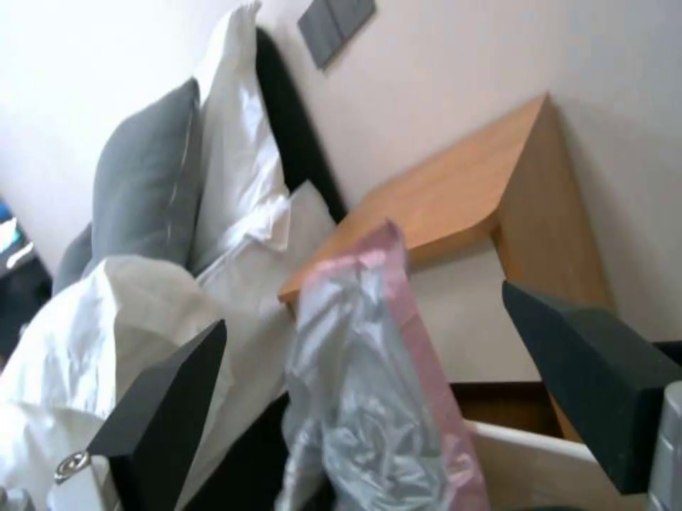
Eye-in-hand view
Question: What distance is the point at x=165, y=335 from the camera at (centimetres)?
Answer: 45.4 centimetres

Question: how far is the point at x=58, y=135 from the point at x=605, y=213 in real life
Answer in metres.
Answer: 2.055 metres

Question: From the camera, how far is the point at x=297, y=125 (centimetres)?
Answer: 82.6 centimetres

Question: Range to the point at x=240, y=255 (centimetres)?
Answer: 66.6 centimetres

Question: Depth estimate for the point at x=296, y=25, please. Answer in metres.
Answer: 0.766 metres

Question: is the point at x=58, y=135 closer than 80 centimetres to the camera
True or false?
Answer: false

